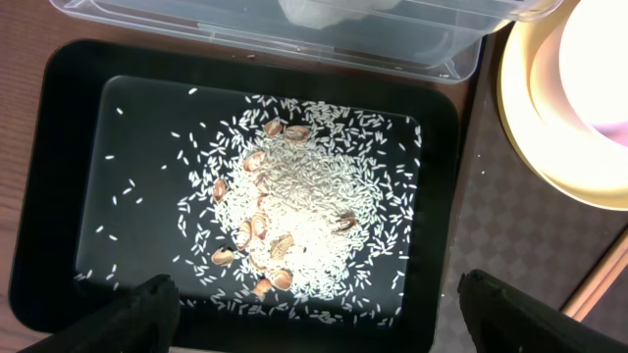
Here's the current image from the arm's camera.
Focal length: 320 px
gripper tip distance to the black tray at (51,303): 8.7in
